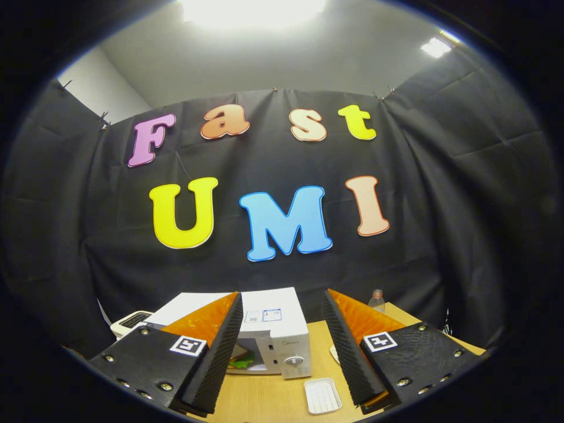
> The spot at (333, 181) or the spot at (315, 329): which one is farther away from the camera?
The spot at (333, 181).
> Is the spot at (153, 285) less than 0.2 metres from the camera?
Nope.
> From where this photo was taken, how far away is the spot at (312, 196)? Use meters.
0.767 metres.
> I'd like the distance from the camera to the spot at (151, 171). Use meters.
0.683 metres.
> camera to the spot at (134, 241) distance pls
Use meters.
0.622 metres.
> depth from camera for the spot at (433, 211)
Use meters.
0.719 metres.
